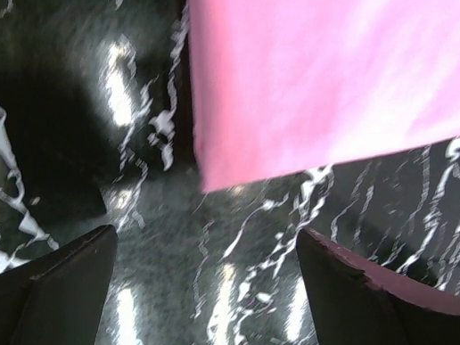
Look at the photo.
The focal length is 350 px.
I need to line up with the pink cloth at pixel <319, 70>. How far sideways?
right 5.3 centimeters
What advance is still needed to bring the fingertips level with the pink cloth at pixel <319, 70>?
~6.9 centimeters
